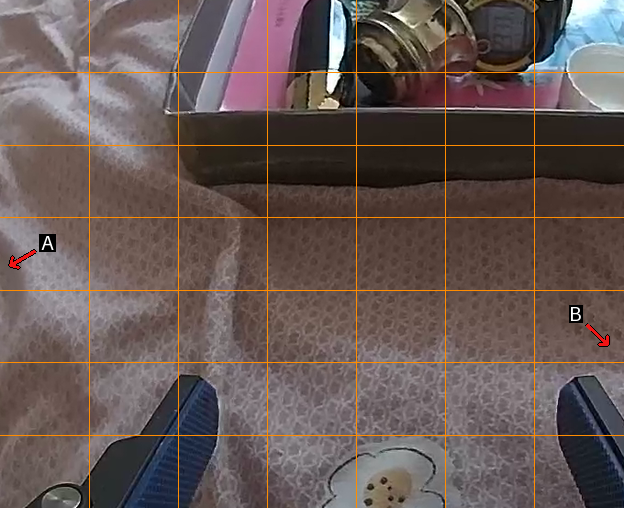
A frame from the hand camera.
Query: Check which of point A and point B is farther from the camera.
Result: I think point A.
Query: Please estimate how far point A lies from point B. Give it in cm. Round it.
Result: About 21 centimetres.
